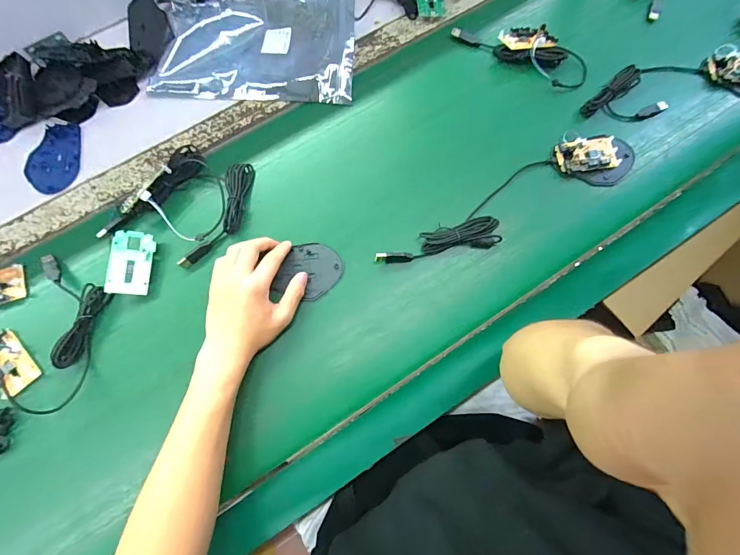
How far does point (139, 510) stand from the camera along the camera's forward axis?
332mm

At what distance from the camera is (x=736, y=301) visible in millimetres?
806

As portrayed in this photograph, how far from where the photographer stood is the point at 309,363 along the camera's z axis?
0.44m

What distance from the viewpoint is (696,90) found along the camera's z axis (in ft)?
1.87

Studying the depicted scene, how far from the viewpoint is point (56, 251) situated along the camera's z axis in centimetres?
48.7

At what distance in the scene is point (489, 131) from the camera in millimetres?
530

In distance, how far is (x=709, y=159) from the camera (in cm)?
54.2

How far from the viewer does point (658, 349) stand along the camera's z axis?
703 mm

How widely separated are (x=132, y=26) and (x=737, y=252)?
47.71 inches

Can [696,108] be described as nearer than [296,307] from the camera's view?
No

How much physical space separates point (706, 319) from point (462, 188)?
2.229 feet

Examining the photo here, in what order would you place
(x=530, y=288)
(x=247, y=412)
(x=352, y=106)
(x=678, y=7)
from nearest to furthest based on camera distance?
1. (x=247, y=412)
2. (x=530, y=288)
3. (x=352, y=106)
4. (x=678, y=7)

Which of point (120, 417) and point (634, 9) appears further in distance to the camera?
point (634, 9)

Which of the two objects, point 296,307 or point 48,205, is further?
point 48,205

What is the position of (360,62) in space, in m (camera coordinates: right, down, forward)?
(-0.015, -0.335, 0.565)

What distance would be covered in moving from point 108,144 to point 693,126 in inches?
34.55

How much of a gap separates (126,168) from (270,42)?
11.22 inches

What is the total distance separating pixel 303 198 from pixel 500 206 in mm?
271

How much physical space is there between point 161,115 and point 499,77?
511mm

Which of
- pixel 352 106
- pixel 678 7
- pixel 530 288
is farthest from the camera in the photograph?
pixel 678 7

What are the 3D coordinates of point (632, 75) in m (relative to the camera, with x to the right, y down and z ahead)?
(0.395, -0.304, 0.547)

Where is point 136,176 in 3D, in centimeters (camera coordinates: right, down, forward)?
(-32.8, -14.3, 51.1)

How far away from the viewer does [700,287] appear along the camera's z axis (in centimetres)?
78.5
